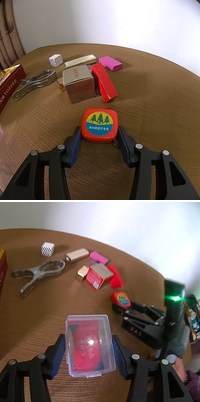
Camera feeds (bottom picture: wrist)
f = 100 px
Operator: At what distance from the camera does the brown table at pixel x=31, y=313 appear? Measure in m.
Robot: 0.148 m
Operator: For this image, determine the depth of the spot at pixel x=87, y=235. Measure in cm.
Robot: 43.5 cm
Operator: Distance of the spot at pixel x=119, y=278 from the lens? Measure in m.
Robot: 0.261 m
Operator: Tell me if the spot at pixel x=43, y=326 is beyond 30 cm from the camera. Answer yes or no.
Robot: no
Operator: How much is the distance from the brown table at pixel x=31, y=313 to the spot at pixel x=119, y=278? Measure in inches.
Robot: 8.6 in
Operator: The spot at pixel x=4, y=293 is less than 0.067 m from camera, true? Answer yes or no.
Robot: no
